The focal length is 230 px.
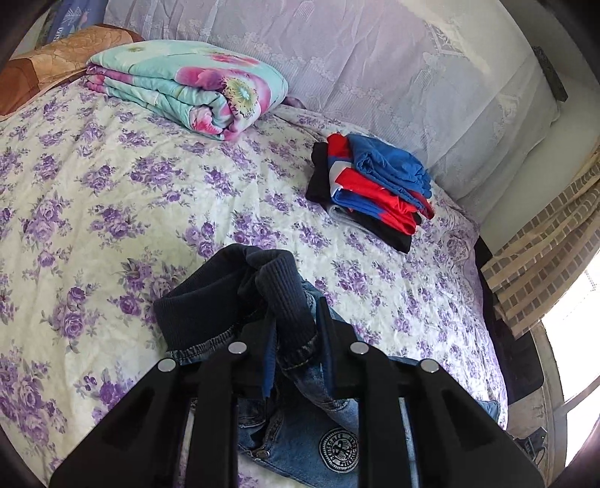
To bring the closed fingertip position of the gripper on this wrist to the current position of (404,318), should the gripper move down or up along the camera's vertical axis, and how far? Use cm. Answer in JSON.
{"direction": "down", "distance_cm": 8.8}

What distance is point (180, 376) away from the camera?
6.0 centimetres

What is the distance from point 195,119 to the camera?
1.062 ft

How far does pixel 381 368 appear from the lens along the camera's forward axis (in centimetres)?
6.2

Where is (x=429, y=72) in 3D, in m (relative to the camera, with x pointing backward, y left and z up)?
(-0.517, -0.449, 0.593)

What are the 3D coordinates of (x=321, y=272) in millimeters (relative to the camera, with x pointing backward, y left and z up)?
(-322, -35, -35)

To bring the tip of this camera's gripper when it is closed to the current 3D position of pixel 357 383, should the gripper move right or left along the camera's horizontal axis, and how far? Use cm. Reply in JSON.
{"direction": "right", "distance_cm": 1.9}

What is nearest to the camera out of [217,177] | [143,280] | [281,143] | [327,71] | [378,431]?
[378,431]

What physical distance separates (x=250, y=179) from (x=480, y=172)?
0.96 metres

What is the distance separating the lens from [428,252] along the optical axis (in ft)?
2.23

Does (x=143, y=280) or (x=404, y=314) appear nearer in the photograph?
(x=143, y=280)

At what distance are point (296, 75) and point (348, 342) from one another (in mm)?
786

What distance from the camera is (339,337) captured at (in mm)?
82

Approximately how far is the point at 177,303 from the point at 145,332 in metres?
0.04

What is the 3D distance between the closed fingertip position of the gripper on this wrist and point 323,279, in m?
0.19

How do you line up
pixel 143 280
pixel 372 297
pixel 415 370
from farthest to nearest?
1. pixel 372 297
2. pixel 143 280
3. pixel 415 370

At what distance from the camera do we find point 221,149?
344 mm

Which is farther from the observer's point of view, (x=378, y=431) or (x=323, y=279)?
(x=323, y=279)

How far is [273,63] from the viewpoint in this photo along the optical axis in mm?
563

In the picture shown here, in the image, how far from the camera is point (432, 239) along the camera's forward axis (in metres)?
0.72

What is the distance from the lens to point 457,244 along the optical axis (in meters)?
0.76

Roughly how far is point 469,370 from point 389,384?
1.829 feet

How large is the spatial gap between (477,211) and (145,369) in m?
1.23

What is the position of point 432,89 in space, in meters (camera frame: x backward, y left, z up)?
(-0.549, -0.462, 0.541)

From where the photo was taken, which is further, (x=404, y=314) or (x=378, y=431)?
(x=404, y=314)

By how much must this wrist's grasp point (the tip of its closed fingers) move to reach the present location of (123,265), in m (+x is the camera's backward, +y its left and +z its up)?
(-0.023, 0.146, 0.019)

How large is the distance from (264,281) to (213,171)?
0.25 meters
